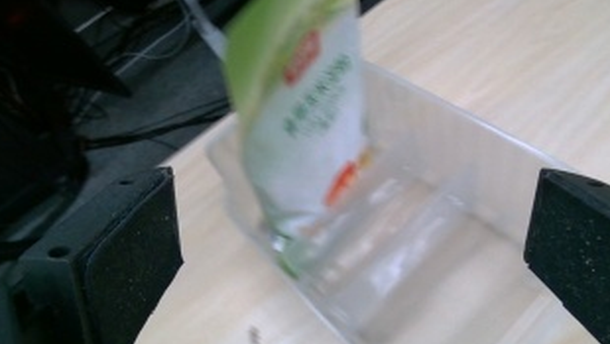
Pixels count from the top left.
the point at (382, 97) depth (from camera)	31.7 cm.
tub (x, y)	(418, 278)
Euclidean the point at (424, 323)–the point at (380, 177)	12.0 cm.
